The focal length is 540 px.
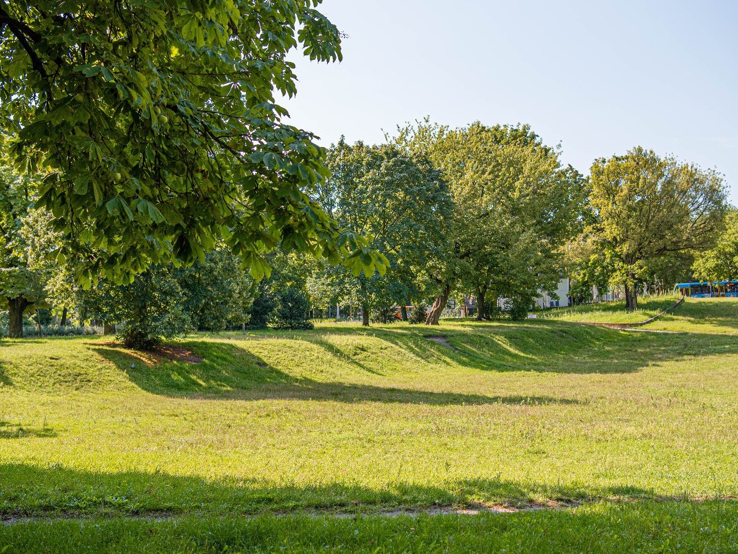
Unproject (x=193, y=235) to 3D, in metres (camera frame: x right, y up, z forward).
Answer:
(-1.60, 0.38, 5.07)

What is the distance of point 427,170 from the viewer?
32.1 meters

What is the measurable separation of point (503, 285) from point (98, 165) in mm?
35396

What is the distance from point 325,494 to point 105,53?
551cm

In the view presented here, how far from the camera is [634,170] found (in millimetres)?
45829

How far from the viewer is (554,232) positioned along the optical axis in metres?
43.5

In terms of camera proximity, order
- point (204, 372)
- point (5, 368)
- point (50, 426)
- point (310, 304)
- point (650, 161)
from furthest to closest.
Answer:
point (650, 161), point (310, 304), point (204, 372), point (5, 368), point (50, 426)

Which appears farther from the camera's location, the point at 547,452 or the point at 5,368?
the point at 5,368

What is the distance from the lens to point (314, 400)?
1643cm

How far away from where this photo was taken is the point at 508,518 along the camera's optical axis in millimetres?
5952

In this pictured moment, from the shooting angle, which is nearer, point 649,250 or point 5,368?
point 5,368

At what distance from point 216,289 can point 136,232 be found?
16431 mm

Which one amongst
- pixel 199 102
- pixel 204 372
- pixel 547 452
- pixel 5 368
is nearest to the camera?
pixel 199 102

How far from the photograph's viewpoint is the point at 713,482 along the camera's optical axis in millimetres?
7740

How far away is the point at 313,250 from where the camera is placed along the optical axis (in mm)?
5244

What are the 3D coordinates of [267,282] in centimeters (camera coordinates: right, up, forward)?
(-725, -38, 3958)

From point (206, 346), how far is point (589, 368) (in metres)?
17.6

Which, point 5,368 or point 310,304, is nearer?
point 5,368

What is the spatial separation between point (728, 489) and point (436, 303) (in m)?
30.7

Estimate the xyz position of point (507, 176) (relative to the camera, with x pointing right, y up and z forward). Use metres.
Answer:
(10.11, 7.34, 39.19)

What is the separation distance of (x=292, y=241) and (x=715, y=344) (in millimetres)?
36320

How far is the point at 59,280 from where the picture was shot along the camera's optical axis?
18.7 metres

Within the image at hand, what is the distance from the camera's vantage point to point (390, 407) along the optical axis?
15.0 meters
